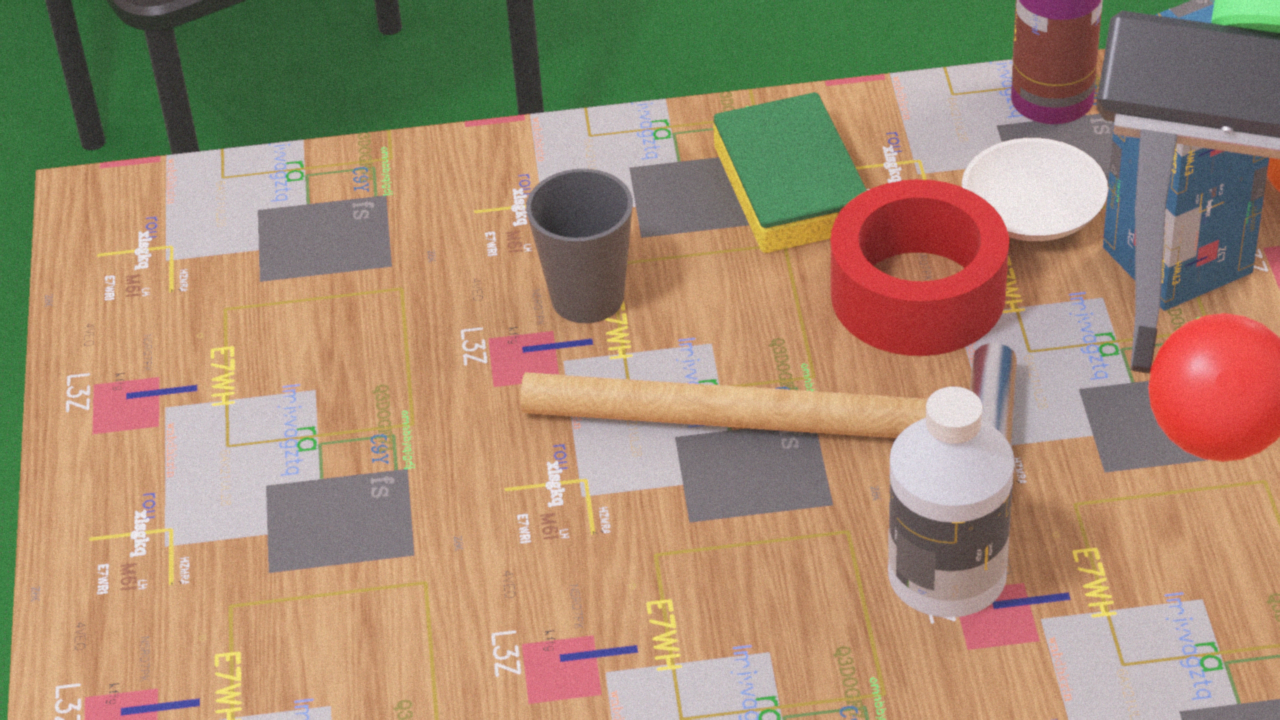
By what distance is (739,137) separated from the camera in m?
1.871

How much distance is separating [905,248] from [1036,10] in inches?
7.06

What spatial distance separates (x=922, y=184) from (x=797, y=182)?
8.5cm

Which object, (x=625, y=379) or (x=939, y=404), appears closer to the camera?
(x=939, y=404)

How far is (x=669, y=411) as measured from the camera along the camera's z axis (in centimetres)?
171.6

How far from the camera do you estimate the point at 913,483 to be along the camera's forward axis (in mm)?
1555

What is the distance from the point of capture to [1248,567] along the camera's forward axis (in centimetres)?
163.1

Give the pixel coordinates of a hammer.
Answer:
(767, 402)

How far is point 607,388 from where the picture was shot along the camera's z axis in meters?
1.721

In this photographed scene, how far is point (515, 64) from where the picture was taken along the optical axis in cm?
298.7

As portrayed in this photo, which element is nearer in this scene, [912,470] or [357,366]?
[912,470]

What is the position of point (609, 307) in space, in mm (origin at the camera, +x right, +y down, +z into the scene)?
(-19, -33, 1792)

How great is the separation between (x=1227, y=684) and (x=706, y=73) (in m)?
1.815

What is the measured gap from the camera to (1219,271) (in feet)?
5.837

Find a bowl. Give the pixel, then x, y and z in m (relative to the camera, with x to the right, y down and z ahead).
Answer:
(1038,187), at (0.260, -0.113, 1.858)

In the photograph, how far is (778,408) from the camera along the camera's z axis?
5.596ft

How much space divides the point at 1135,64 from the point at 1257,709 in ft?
1.484

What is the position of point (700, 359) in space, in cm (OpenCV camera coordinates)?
(3.8, 0.0, 177.0)

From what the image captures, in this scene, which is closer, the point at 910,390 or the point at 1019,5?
the point at 910,390
